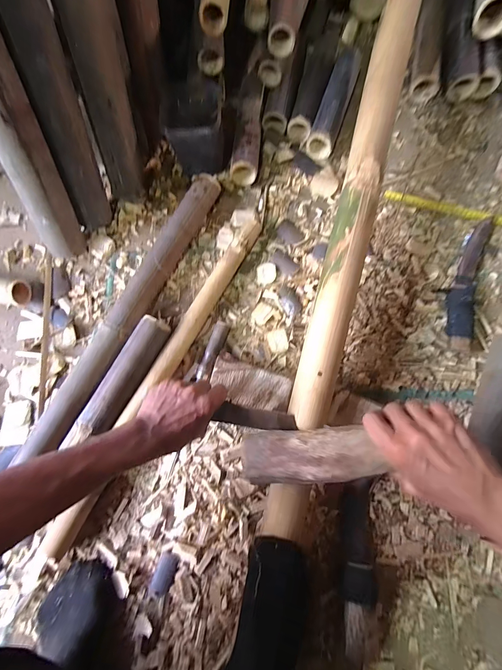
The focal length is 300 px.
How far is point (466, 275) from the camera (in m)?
0.561
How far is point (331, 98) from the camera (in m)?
0.619
